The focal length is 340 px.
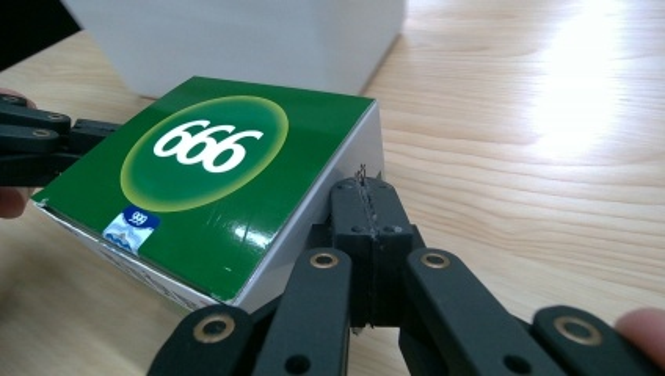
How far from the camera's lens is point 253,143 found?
0.12 meters

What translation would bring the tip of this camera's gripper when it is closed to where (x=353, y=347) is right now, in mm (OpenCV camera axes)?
(0, 55, 18)

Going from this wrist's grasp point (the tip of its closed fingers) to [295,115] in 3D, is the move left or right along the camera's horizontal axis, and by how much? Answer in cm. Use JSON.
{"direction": "left", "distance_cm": 2.0}

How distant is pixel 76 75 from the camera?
38.2 centimetres

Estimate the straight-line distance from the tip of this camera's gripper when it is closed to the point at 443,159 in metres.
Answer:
0.10

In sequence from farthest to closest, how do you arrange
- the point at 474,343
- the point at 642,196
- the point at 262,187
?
the point at 642,196, the point at 262,187, the point at 474,343

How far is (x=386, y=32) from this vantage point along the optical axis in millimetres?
267

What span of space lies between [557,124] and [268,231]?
186 millimetres

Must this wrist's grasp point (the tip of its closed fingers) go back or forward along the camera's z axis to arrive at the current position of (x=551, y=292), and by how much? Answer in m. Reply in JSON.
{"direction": "forward", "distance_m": 0.019}

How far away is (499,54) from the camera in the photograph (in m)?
0.25

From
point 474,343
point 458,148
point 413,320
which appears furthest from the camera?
point 458,148

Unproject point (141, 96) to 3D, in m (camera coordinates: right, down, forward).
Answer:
(-0.171, -0.082, 0.304)

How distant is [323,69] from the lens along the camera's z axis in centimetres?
20.0

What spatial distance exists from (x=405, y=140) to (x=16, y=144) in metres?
0.18

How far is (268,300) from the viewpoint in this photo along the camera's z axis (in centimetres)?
7.9

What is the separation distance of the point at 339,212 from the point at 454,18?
29.6cm

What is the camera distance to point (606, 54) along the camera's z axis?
0.23 meters

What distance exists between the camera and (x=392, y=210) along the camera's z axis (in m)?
0.09

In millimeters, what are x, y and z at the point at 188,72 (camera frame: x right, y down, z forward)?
(-105, -85, 250)

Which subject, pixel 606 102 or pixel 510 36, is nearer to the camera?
pixel 606 102

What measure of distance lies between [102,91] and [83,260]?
22.5 cm

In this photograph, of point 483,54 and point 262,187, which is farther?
point 483,54

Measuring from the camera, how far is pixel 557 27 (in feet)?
0.87

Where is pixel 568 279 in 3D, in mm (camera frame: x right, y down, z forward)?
(93, 36, 133)

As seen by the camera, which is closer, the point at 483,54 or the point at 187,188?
the point at 187,188

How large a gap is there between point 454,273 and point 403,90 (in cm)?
19.8

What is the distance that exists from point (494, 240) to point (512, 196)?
0.03m
